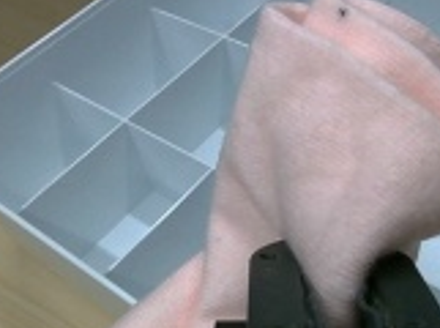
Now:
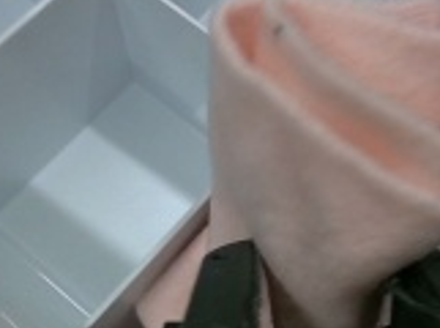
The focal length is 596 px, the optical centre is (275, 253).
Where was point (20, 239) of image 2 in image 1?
out of view
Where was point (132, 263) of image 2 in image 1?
out of view
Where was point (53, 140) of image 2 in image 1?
hidden
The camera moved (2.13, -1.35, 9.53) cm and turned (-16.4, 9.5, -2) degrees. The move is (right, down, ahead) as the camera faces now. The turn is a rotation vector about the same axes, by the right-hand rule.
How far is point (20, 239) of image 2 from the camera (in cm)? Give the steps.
Same point in image 1: out of view, so can't triangulate
Depth by eye ≈ 17.9 cm
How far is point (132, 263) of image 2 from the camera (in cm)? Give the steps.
Same point in image 1: out of view, so can't triangulate
Depth by eye ≈ 18.0 cm
